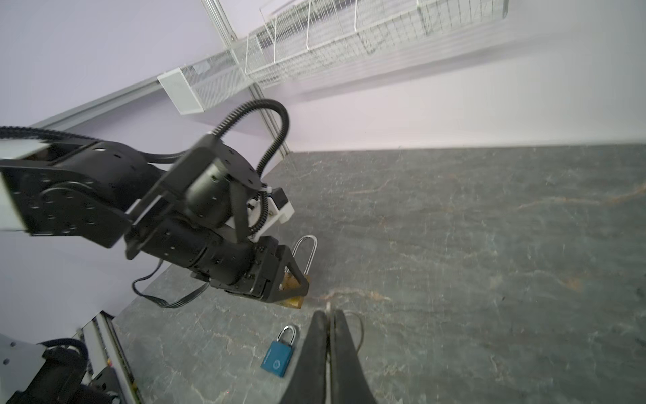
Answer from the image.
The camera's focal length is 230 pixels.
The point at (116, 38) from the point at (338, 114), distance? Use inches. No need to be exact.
24
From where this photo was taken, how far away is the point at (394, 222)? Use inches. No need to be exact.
18
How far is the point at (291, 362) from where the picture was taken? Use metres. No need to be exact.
0.07
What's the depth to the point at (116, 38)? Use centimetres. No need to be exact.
56
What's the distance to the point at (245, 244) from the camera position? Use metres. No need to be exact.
0.27
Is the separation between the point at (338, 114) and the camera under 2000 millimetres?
yes
